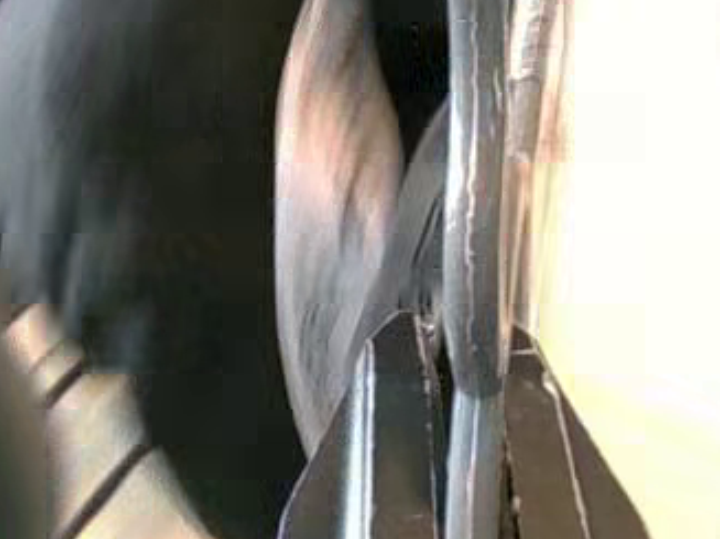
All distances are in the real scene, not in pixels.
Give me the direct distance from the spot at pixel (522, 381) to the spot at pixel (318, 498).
Close to 2.2 centimeters.
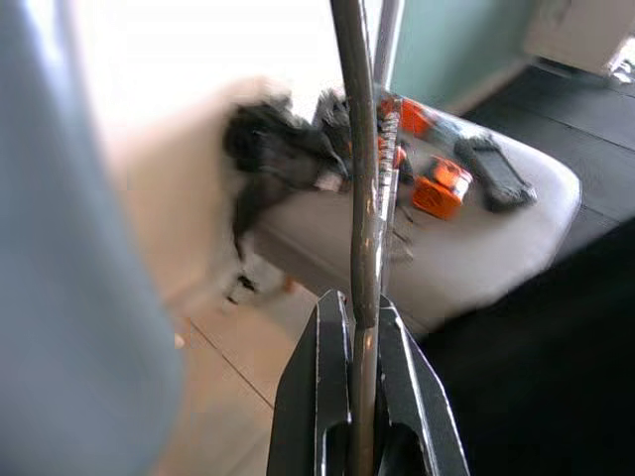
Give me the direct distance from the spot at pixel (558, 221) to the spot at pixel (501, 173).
Close to 14.6 centimeters.
